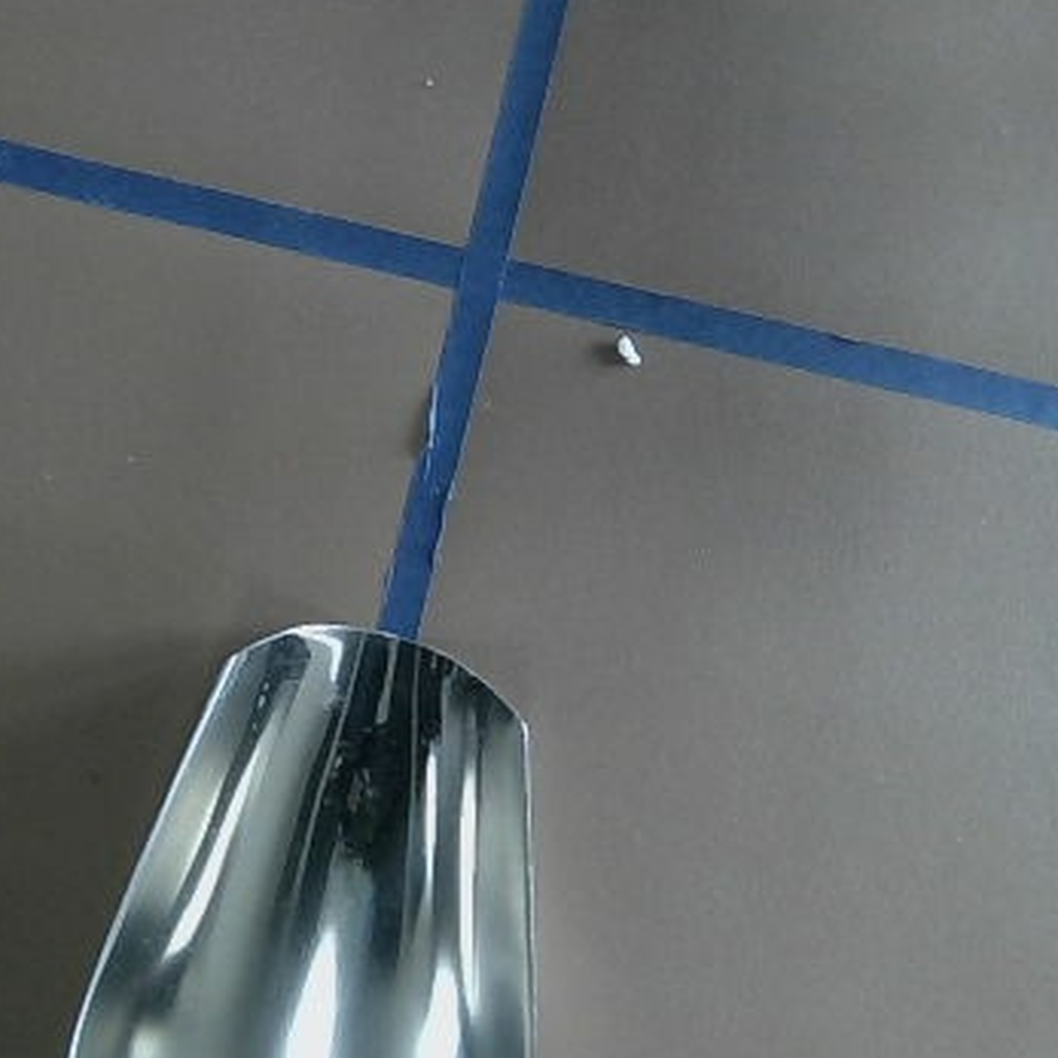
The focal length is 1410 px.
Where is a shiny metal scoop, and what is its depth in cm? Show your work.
Pixel: (303, 1032)
Opposite edges: (98, 967), (528, 988)
Size in the image = √((528 − 98)² + (988 − 967)²) = 431 px
Real size ≈ 9.6 cm
Depth = focal length × real size ÷ size in the image = 1410 × 9.6 ÷ 431 = 31.4 cm
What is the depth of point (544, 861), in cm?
33.9
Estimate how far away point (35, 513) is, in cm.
33.8
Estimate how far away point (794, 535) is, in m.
0.341
